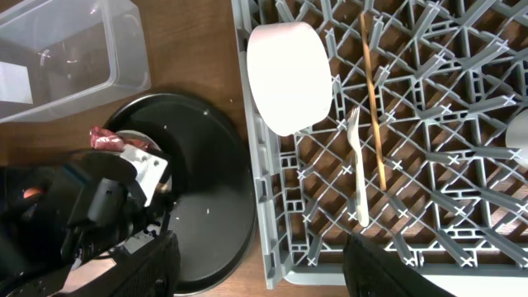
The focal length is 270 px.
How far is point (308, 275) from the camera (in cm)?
38.6
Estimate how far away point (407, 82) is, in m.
0.357
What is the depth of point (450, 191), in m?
0.341
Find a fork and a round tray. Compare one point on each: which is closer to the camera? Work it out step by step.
Fork: at (352, 133), depth ≈ 36.1 cm
Round tray: at (193, 133), depth ≈ 47.0 cm
Compare the depths: 36.1 < 47.0
Closer to the camera: fork
